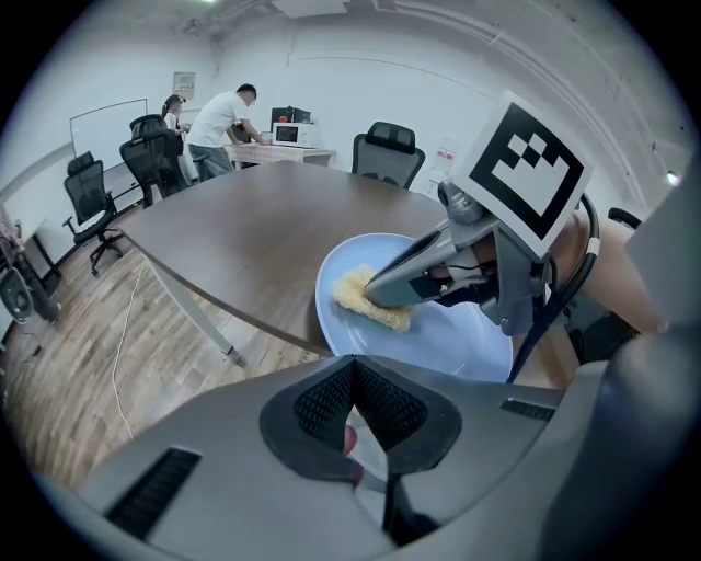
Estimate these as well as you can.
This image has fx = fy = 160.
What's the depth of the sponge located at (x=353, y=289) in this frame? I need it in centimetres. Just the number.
17.4

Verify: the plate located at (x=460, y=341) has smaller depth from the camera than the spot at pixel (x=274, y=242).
Yep.

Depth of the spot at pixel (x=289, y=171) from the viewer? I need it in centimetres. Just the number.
59.3

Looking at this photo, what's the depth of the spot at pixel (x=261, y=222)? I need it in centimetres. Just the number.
28.0

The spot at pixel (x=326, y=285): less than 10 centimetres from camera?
Nope.

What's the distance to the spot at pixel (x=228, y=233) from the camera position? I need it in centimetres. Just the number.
23.9

